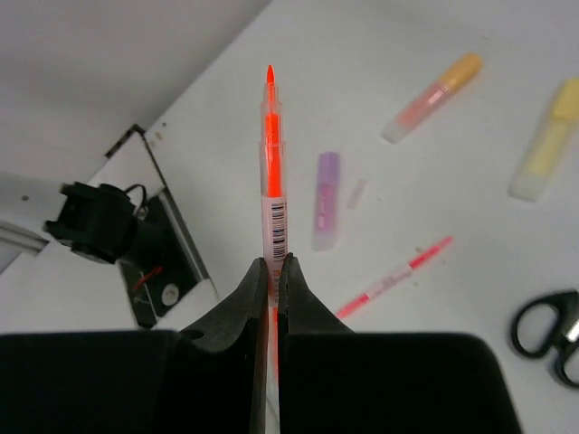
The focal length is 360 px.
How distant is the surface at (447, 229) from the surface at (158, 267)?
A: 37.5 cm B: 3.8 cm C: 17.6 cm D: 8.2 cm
A: 37.5 cm
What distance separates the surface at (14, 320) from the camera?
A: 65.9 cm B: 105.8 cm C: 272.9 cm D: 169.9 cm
A: 65.9 cm
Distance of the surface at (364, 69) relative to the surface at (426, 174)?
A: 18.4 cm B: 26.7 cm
A: 18.4 cm
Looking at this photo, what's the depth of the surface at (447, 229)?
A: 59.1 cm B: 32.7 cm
B: 32.7 cm
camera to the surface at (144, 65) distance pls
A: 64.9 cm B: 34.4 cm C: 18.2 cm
A: 64.9 cm
